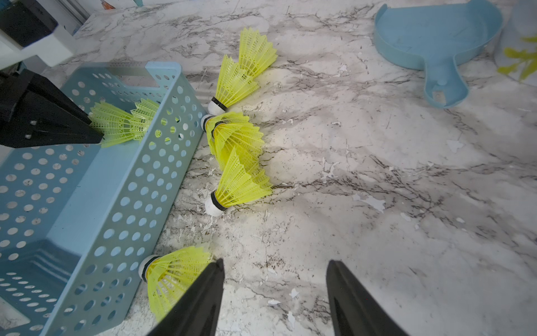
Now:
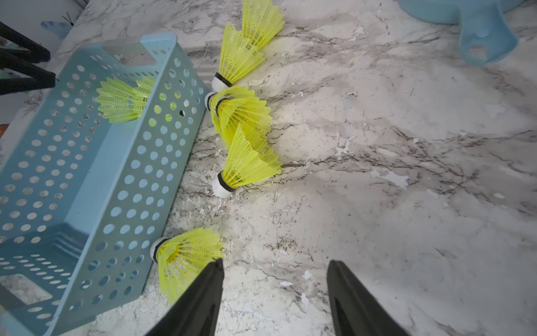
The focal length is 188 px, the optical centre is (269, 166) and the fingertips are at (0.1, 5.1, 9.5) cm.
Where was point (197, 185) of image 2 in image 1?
[189, 203]
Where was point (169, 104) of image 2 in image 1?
[169, 128]
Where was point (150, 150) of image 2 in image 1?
[147, 172]
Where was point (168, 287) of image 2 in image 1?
[155, 306]
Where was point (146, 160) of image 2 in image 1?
[143, 182]
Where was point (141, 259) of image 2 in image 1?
[128, 281]
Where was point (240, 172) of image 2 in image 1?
[233, 192]
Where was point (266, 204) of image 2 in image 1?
[256, 223]
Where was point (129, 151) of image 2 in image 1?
[128, 174]
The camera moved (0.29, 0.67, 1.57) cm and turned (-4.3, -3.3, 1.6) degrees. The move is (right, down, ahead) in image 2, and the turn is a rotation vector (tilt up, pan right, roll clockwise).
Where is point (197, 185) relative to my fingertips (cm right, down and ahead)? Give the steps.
Same point in image 1: (189, 203)
Lens distortion: small
With the camera's turn undone = (189, 203) rotated by (4.3, 3.3, -1.6) degrees = (203, 190)
Shift in x = 203 − 197 = 6 px, too small to triangulate
Depth ≈ 24.6 cm
Right of the camera ≈ -9.4 cm
Down from the camera ≈ 2.2 cm
From the fingertips = (right, down, depth) − fingertips = (-9.4, 2.2, 24.6) − (0.1, 5.1, 9.5) = (-9.5, -2.9, 15.1) cm
Is that point where the fingertips would close? no
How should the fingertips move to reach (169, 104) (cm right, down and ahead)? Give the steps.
Same point in image 1: (169, 128)
Lens distortion: small, but non-square pixels can throw off triangulation
Depth ≈ 21.3 cm
Right of the camera ≈ -11.4 cm
Down from the camera ≈ -6.6 cm
From the fingertips = (right, down, depth) − fingertips = (-11.4, -6.6, 21.3) − (0.1, 5.1, 9.5) = (-11.5, -11.7, 11.8) cm
Is that point where the fingertips would close? no
